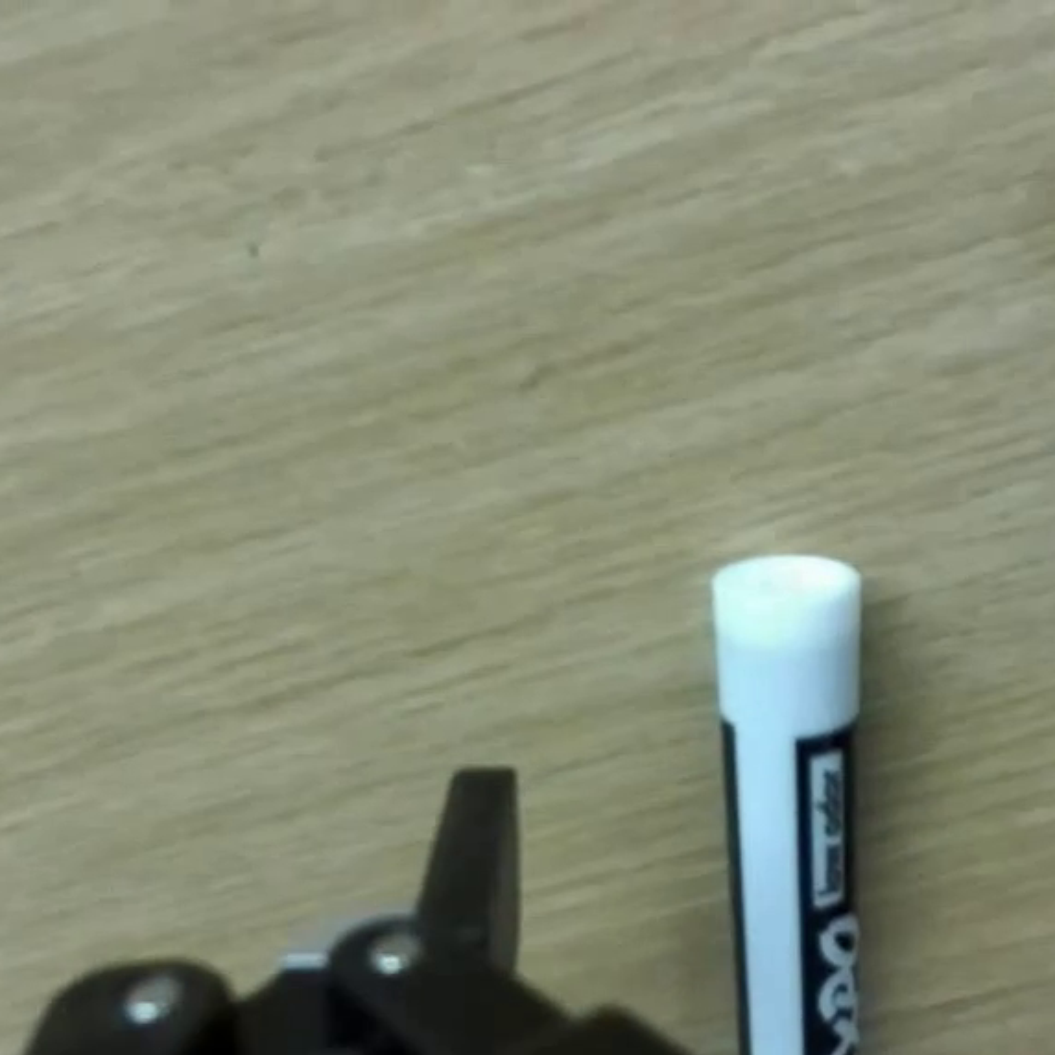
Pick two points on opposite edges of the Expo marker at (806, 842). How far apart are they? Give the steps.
True span ≈ 1.5 cm
Endpoints: (731, 842), (851, 842)
Apparent span = 851 - 731 = 120 px
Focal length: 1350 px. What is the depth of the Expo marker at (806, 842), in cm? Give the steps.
Distance from the camera = focal length × true span / apparent span = 1350 × 1.5 / 120 = 16.9 cm
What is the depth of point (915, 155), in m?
0.162
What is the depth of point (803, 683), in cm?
16.7
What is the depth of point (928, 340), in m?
0.170
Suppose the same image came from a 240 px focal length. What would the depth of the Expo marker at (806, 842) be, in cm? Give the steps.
Distance from the camera = focal length × true span / apparent span = 240 × 1.5 / 120 = 3.0 cm
